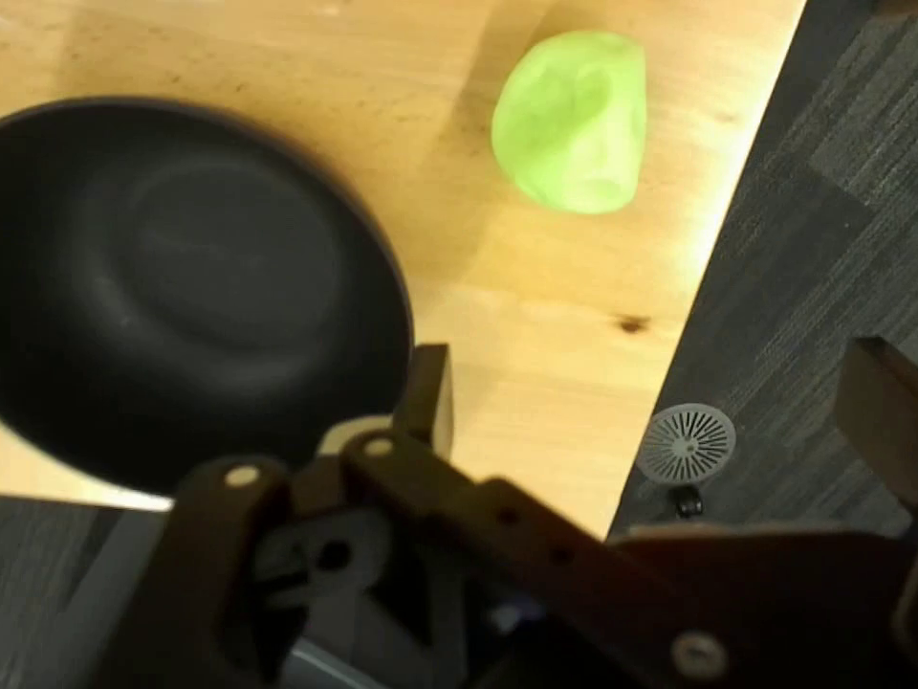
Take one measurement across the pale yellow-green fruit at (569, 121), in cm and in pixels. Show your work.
Real span ≈ 5.8 cm
Endpoints: (492, 116), (646, 126)
Apparent span = √((646 − 492)² + (126 − 116)²) = 154 px
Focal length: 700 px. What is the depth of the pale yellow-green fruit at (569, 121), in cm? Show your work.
Distance from the camera = focal length × real span / apparent span = 700 × 5.8 / 154 = 26.4 cm
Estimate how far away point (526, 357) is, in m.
0.353
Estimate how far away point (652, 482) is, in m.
1.520
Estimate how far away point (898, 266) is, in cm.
126.6
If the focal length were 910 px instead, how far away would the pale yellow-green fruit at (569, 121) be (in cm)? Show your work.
Distance from the camera = focal length × real span / apparent span = 910 × 5.8 / 154 = 34.3 cm
